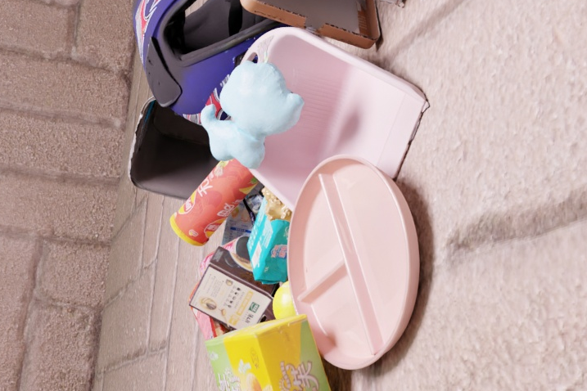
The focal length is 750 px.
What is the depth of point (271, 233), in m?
1.049
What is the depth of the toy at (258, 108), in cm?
92.9
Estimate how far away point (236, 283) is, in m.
1.103
